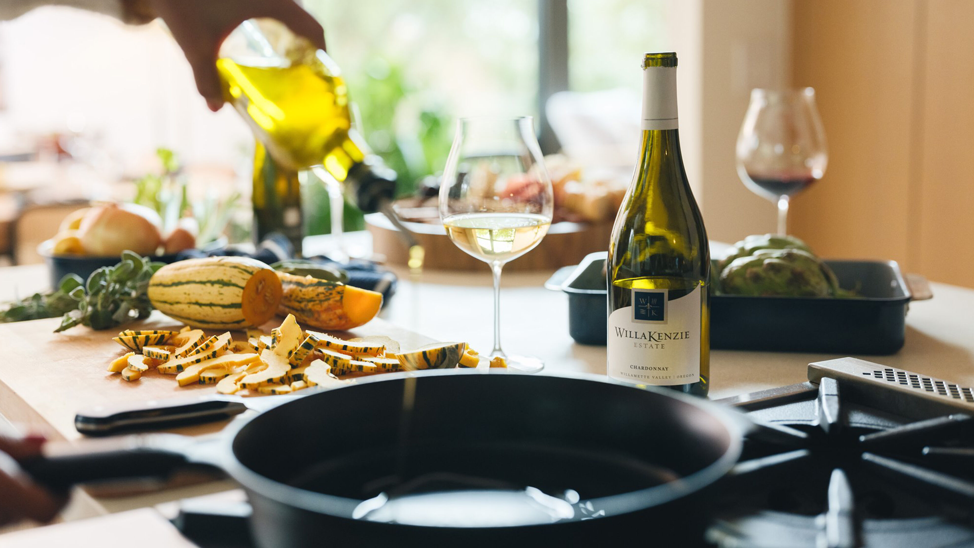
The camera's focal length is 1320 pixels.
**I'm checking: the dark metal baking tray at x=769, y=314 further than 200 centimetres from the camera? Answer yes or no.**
No.

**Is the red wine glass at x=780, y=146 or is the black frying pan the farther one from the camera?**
The red wine glass.

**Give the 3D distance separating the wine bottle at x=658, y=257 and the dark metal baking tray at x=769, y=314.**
16.4 centimetres.

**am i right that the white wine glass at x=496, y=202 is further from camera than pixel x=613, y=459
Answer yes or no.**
Yes.

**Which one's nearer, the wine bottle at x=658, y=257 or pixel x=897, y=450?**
Pixel x=897, y=450.

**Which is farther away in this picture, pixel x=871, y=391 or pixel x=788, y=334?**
Pixel x=788, y=334.

